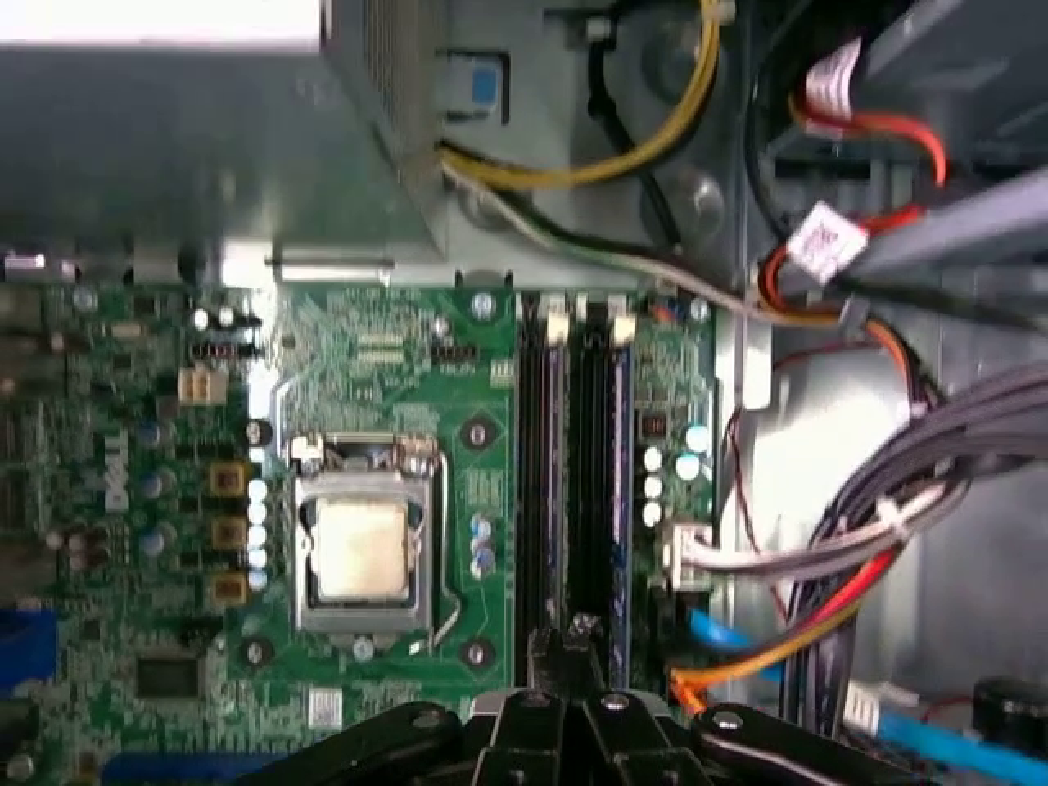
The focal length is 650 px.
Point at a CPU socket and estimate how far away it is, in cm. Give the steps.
Pixel: (365, 483)
Edges: (363, 434), (363, 632)
Apparent size = 632 - 434 = 198 px
Real size ~ 6.6 cm
Distance = focal length * real size / apparent size = 650 * 6.6 / 198 = 21.7 cm
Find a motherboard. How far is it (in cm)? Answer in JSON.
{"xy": [300, 508], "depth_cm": 21.2}
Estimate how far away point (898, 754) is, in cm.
19.3
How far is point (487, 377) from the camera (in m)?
0.218
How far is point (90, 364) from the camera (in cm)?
21.5
